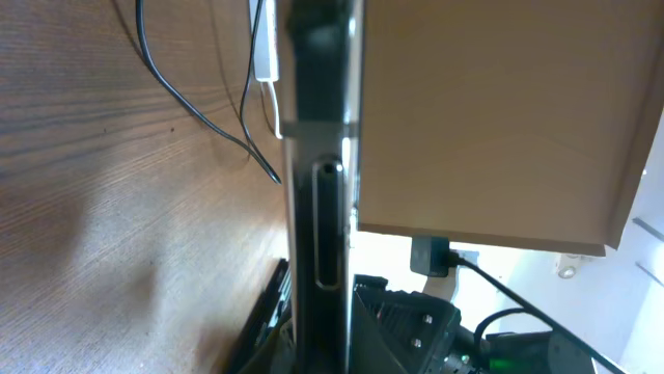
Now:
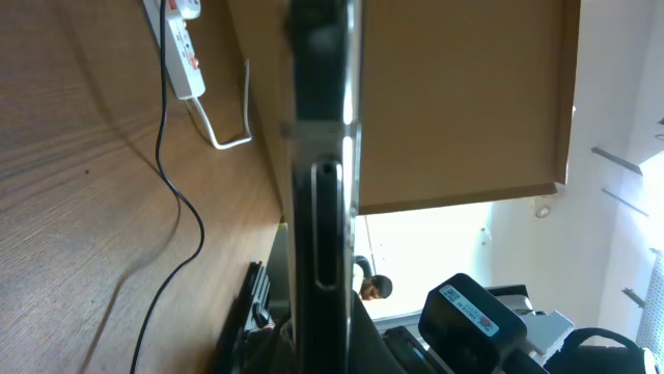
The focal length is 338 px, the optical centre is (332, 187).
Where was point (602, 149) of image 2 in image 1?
[644, 220]
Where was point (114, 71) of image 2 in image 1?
[212, 37]
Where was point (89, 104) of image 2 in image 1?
[187, 64]
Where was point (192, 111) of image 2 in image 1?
[264, 95]
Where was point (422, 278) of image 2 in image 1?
hidden
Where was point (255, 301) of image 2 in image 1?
[282, 299]
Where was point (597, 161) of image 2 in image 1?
[637, 232]
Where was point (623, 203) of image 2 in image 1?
[656, 281]
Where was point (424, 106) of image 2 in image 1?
[484, 138]
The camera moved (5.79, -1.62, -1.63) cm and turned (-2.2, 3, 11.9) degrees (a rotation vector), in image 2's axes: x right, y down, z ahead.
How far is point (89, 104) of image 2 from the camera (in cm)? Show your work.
In image 1: (187, 64)
Lens distortion: small
Corrected for the turn = (187, 64) rotated by (2.2, -3, -11.9) degrees = (139, 82)
Shift in x = 139 - 89 = 50 px
Pixels from centre = 139 - 332 = -193 px
Depth = (focal length * move right - pixels from centre * move ahead) / shift = (338 * 5.79 - (-193) * (-1.63)) / 50 = (1957.02 - 314.59) / 50 = 1642.43 / 50 = 32.8 cm
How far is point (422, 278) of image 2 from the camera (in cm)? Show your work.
In image 1: hidden, so can't triangulate
Estimated depth ~ 301.0 cm
